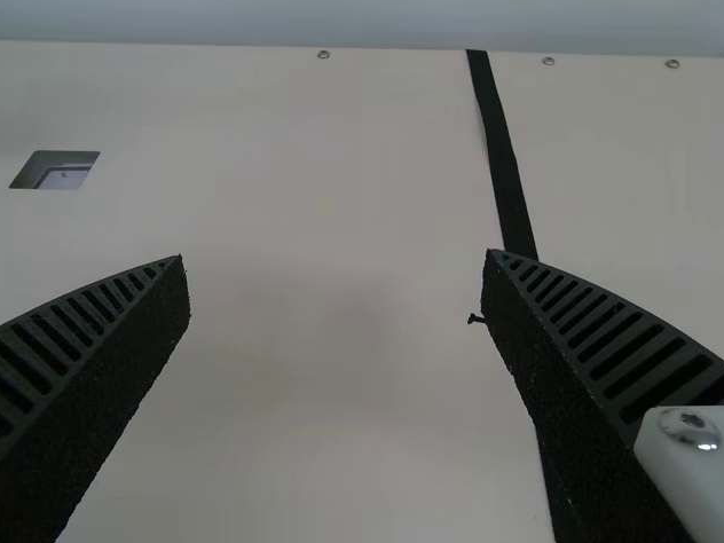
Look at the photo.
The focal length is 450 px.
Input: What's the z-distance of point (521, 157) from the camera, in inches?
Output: 16.0 inches
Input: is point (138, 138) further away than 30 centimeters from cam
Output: yes
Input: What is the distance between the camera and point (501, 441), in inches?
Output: 10.2 inches
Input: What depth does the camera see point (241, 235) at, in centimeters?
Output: 35.4 centimeters
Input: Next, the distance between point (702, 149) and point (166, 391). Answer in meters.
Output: 0.497 meters
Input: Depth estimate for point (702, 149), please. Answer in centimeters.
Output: 41.4 centimeters
